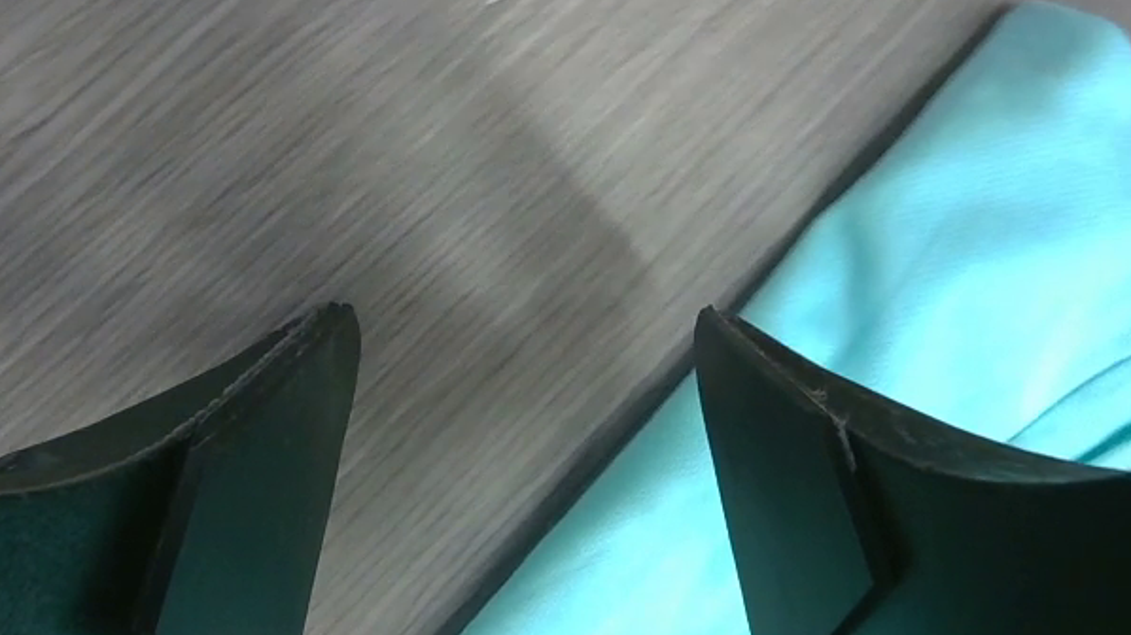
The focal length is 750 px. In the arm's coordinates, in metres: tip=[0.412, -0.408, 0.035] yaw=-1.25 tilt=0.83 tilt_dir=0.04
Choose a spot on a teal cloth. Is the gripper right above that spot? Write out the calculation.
Teal cloth: pixel (969, 282)
Spot straight below the gripper: (505, 306)
Gap right in the picture ≈ 0.102 m
Gap up in the picture ≈ 0.005 m
Picture right, in the arm's axes = (cos(yaw), sin(yaw)) = (cos(-1.25), sin(-1.25)) = (0.315, -0.949)
Picture up, in the arm's axes = (-sin(yaw), cos(yaw)) = (0.949, 0.315)
Move = gap right × picture right + gap up × picture up = 0.102 × (0.315, -0.949) + 0.005 × (0.949, 0.315) = (0.037, -0.095) m
New position = tip + move = (0.412, -0.408) + (0.037, -0.095) = (0.449, -0.503) m
Distance to move = √(0.037² + (-0.095)²) = 0.102 m
Lined up (within 0.02 m)? 0.102 ≥ 0.02, so no
